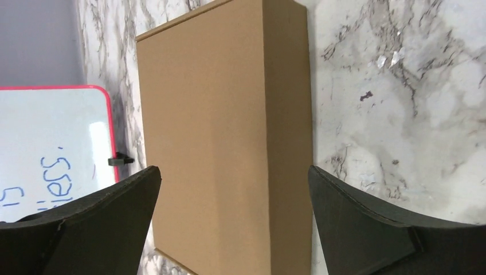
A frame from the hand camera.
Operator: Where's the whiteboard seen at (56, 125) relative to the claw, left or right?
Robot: left
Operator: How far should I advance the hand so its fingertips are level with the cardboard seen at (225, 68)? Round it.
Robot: roughly 9 centimetres
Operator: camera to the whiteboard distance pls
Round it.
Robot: roughly 43 centimetres
